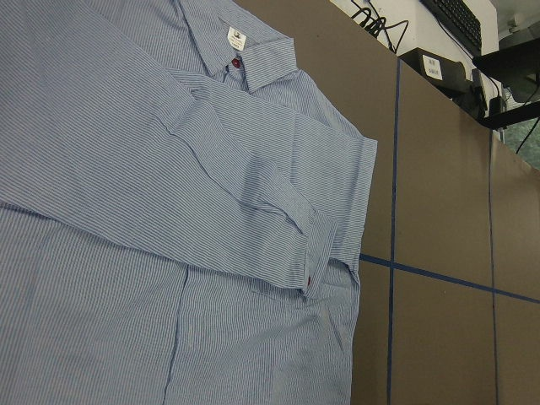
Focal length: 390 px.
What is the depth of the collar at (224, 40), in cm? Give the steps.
True size: about 14.8 cm
Edges: (184, 15), (282, 76)
Size in the image = sqrt((282 - 184)^2 + (76 - 15)^2) = 115 px
Depth = focal length * true size / size in the image = 390 * 14.8 / 115 = 50.2 cm
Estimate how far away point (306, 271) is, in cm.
50.8
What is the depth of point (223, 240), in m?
0.442
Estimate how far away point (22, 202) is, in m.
0.324
